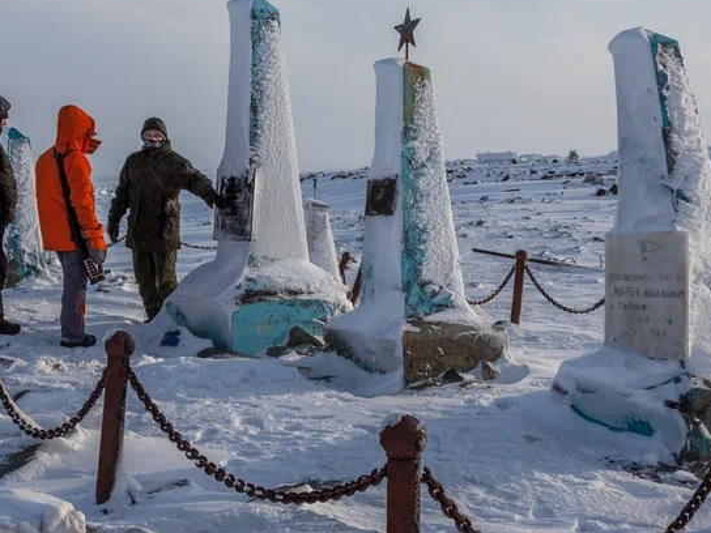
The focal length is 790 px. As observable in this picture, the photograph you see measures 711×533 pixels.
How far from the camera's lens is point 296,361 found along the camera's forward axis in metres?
6.97

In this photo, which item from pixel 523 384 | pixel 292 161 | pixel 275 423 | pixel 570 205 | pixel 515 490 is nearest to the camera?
pixel 515 490

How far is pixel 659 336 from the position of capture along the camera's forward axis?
5242mm

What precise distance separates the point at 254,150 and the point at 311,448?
356 cm

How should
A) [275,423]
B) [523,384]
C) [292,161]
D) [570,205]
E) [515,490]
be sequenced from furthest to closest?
[570,205]
[292,161]
[523,384]
[275,423]
[515,490]

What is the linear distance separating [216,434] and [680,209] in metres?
3.32

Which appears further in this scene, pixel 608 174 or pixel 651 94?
pixel 608 174

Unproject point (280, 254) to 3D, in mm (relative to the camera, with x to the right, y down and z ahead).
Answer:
(-760, -132, 7731)

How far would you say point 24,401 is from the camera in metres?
5.48

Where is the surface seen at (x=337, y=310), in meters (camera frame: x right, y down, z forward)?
(-0.19, 0.41, 7.74)

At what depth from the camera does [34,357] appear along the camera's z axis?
6816 millimetres

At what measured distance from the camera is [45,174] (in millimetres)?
6906

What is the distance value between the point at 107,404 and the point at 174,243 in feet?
14.0

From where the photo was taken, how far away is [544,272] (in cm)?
1377

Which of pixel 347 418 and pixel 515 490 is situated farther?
pixel 347 418

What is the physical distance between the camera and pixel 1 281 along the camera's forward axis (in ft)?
24.9

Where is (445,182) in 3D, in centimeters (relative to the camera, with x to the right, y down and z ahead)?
(75, -74, 689)

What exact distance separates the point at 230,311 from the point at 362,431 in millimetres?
2297

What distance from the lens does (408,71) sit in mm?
6568

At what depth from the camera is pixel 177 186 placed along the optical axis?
762 centimetres

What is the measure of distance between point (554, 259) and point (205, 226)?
14151 mm

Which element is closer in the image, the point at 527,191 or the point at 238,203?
the point at 238,203

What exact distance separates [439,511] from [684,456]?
168cm
